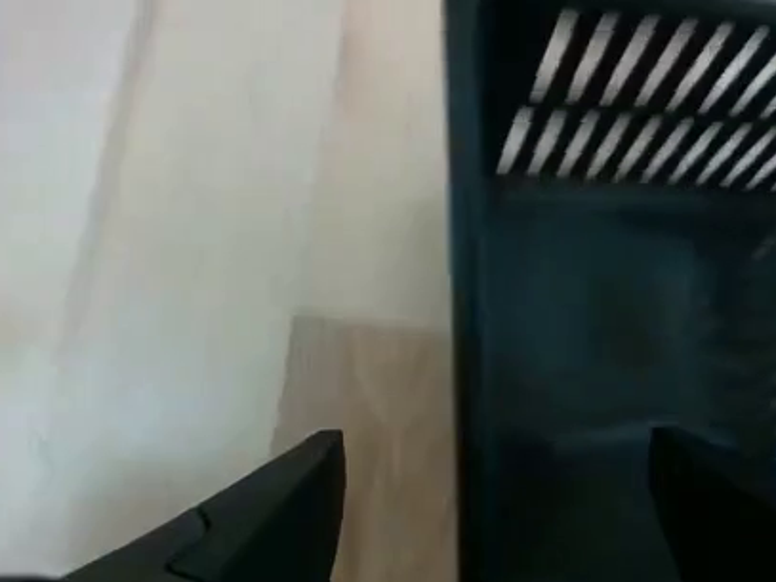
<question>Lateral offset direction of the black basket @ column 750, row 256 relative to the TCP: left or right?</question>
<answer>right</answer>
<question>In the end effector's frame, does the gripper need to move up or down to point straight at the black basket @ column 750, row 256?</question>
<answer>up</answer>
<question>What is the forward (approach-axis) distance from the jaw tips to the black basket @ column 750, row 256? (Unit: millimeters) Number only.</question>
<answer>55</answer>
